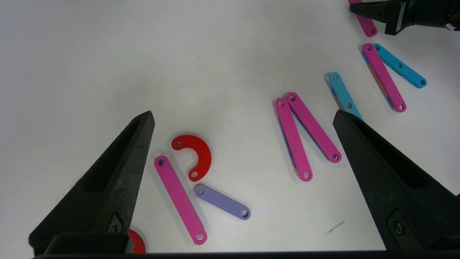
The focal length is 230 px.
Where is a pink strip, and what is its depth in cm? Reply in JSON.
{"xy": [192, 222], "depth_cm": 31.0}
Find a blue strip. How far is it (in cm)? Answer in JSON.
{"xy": [409, 75], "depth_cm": 39.6}
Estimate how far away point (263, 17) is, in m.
0.378
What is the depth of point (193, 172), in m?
0.330
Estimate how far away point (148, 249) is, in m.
0.308
